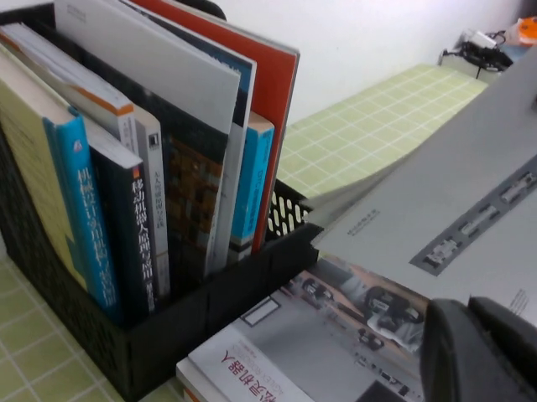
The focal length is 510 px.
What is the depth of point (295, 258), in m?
0.53
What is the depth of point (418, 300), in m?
0.52
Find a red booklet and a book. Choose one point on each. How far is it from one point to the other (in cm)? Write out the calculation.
Red booklet: at (277, 59), depth: about 37.8 cm
Book: at (260, 133), depth: about 38.6 cm
Gap in the image plane: about 5.5 cm
Depth gap = 38.6 - 37.8 = 0.8 cm
Distance = sqrt(gap in the image plane^2 + depth gap^2) = sqrt(5.5^2 + 0.8^2) = 5.6 cm
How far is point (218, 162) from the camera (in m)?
0.38
